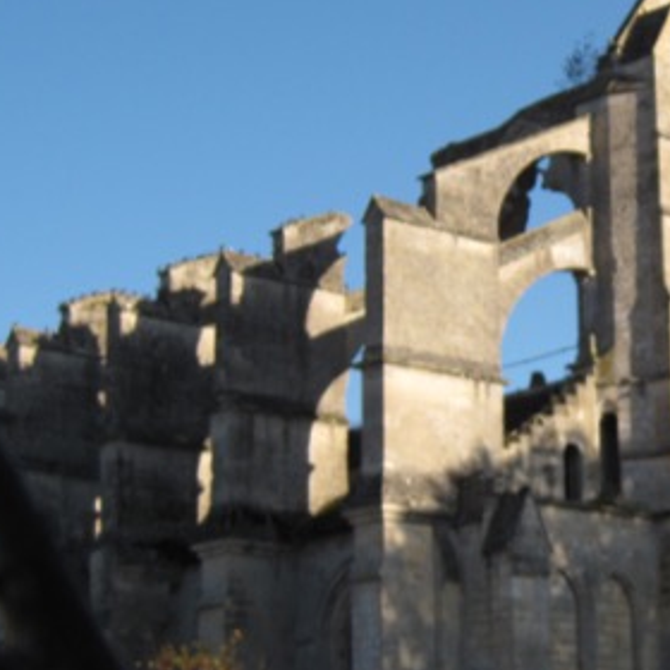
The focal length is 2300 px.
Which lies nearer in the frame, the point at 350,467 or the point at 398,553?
the point at 398,553

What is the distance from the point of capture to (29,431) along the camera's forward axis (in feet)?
140

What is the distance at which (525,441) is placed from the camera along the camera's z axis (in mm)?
32717

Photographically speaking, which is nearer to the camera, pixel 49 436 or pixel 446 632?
pixel 446 632

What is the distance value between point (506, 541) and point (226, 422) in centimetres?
638

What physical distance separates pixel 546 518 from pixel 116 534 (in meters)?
8.72

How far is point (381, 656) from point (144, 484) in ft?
28.7

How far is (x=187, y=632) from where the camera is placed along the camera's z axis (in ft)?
123

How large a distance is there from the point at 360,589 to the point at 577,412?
4.43m

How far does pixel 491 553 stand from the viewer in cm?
3115

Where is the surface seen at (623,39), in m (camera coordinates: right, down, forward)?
(4.50, -4.62, 35.75)

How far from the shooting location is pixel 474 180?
33250 millimetres

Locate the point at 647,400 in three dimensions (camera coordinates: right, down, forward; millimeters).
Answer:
(4546, 959, 33310)

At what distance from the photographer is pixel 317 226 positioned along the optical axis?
38.3 m

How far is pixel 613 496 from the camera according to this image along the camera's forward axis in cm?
3324

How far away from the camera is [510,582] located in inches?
1217

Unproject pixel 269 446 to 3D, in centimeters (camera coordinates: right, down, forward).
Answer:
(-103, 175, 3617)

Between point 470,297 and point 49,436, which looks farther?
point 49,436

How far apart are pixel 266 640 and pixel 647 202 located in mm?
8824

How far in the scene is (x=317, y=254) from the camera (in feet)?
125

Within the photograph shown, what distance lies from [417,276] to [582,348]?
11.6 feet
